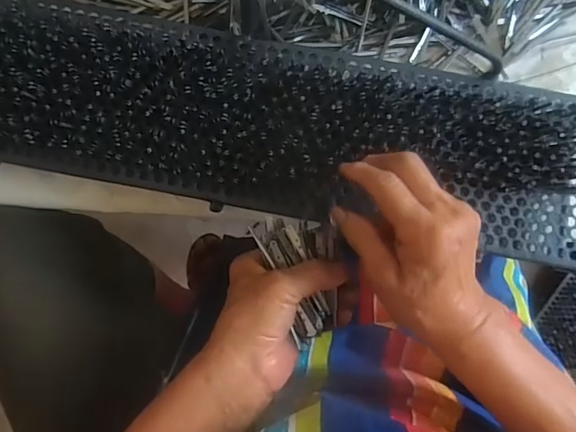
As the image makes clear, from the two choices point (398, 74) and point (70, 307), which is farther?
point (70, 307)

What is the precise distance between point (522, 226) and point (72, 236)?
40.6 cm

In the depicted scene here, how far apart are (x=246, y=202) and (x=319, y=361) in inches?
6.91

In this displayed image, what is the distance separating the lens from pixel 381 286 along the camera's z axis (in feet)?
1.027

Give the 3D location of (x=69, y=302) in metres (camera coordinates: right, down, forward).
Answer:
(-0.208, 0.079, 0.453)

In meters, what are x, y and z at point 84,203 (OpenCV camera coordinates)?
(-0.199, -0.013, 0.451)

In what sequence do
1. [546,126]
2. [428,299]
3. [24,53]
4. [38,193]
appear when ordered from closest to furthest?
[428,299] → [24,53] → [546,126] → [38,193]

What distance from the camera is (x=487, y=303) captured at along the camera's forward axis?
13.21 inches

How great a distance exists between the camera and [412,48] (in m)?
0.458

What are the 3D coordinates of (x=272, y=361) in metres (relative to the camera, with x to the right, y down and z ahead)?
(-0.012, 0.095, 0.335)

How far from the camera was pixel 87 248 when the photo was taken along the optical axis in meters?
0.473

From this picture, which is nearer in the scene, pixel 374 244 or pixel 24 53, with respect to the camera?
pixel 374 244

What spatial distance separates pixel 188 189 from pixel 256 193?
57 millimetres

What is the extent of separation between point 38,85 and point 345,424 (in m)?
0.326

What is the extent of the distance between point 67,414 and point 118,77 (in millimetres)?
306

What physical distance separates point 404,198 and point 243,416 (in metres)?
0.176

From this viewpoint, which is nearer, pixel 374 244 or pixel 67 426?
pixel 374 244

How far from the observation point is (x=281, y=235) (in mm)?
356

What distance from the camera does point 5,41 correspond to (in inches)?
13.87

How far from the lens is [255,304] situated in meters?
0.327

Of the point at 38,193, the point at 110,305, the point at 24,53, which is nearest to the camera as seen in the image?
the point at 24,53

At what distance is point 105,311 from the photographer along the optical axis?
0.482 meters

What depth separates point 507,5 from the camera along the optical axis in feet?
1.487
